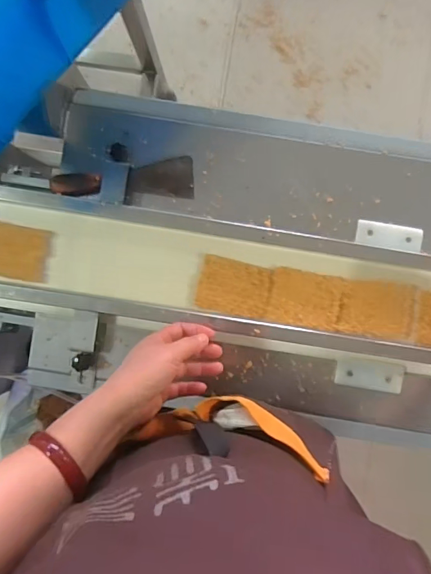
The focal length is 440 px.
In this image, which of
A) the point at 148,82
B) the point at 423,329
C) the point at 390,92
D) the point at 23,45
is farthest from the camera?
the point at 390,92

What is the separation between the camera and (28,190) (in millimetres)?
584

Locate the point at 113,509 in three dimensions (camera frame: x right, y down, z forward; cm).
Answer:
(-6.4, 14.1, 28.4)

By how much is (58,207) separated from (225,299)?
24.2 centimetres

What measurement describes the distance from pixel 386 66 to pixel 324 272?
1.006m

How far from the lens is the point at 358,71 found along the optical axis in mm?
1278

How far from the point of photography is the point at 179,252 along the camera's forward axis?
0.575 metres

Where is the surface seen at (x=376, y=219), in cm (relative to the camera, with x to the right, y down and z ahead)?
(20.7, -8.7, 56.2)

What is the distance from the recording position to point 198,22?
1289mm

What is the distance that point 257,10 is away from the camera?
1.293m

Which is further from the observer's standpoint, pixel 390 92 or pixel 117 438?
pixel 390 92

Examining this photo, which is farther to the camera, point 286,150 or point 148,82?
point 148,82

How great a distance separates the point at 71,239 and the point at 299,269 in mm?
298

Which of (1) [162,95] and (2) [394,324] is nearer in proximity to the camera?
(2) [394,324]

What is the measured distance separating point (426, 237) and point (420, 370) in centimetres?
17.1

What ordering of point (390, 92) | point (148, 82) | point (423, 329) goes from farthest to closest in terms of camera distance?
point (390, 92) → point (148, 82) → point (423, 329)

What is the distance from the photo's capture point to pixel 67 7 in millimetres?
415

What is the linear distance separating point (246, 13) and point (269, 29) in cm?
8.2

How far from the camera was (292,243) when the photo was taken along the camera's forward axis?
1.811 ft

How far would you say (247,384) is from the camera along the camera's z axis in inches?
22.40

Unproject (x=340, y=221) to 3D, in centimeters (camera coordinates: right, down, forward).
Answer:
(16.1, -8.5, 56.4)

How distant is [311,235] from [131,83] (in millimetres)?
973

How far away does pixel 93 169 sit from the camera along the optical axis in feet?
1.917
